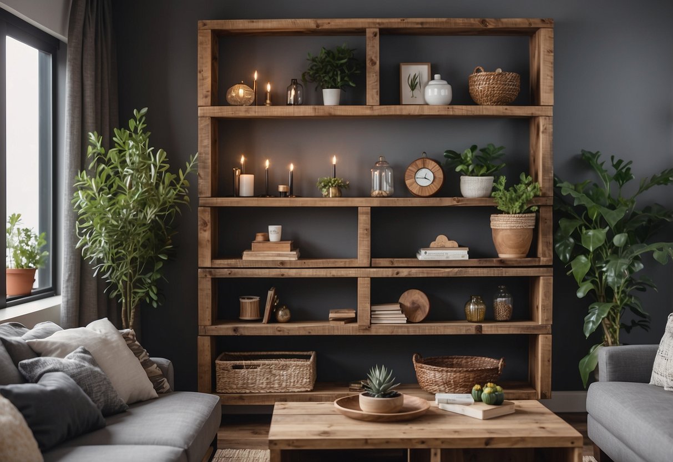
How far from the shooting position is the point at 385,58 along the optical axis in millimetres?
3920

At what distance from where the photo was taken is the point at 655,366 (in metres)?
2.98

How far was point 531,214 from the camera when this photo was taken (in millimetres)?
3600

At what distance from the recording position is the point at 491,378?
10.8ft

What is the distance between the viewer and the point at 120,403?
8.27 ft

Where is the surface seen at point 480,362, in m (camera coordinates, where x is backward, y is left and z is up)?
(-3.59, -0.84, -0.77)

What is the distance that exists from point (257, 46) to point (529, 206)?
6.42ft

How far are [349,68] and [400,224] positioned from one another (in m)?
1.03

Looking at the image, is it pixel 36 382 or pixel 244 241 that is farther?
pixel 244 241

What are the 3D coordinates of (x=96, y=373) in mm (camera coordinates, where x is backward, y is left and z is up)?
(-2451, 956, -568)

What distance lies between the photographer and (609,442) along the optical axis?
9.45 feet

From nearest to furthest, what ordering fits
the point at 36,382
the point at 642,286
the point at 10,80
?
the point at 36,382, the point at 10,80, the point at 642,286

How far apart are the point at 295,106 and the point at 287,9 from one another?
2.30 feet

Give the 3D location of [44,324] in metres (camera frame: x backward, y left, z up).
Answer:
(-2.78, 1.32, -0.42)

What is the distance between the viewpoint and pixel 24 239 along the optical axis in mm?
3289

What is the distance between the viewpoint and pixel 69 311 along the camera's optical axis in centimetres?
335

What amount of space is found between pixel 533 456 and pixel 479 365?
92 cm

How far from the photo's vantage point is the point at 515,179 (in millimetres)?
3957

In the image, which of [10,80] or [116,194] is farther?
[116,194]

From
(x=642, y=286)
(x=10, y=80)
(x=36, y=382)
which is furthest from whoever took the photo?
(x=642, y=286)

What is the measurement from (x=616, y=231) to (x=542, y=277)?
1.75ft

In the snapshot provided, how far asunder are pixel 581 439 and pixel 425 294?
65.8 inches
